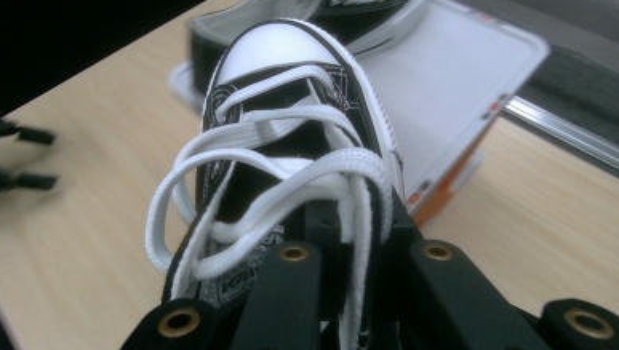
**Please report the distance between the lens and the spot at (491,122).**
approximately 27.1 centimeters

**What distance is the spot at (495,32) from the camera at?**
approximately 31.1 centimeters

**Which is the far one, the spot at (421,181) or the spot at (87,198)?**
the spot at (87,198)

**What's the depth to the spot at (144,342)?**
approximately 5.4 centimeters

